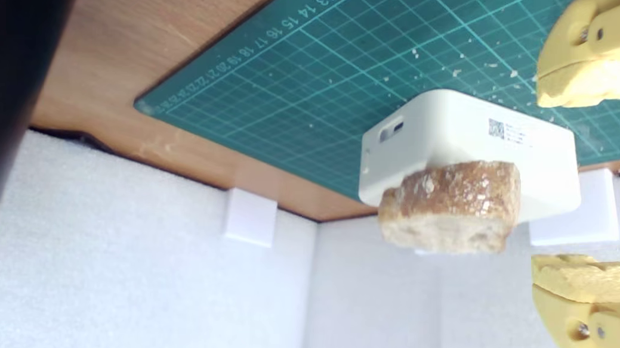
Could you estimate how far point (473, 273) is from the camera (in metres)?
0.499

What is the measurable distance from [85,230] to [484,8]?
0.426m

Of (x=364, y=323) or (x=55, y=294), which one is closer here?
(x=55, y=294)

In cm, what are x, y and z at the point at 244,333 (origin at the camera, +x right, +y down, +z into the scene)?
(-8.5, 20.6, 56.7)

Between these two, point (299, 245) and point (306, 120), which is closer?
point (306, 120)

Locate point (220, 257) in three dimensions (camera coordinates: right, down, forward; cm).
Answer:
(-11.5, 10.7, 56.1)

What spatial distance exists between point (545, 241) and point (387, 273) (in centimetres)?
19.7

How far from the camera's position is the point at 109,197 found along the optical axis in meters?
0.484

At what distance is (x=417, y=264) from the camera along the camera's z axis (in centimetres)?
55.0

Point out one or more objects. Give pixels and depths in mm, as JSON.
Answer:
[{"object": "bread", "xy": [450, 206], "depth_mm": 264}]

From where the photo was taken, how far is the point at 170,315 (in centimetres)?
51.0

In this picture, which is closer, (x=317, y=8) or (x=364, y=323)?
(x=317, y=8)

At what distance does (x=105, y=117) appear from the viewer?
0.420m

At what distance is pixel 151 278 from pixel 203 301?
7.2 cm

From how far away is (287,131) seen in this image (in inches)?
15.78

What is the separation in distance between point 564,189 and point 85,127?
431 mm

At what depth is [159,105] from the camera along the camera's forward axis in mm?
378

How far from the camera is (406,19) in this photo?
0.254m
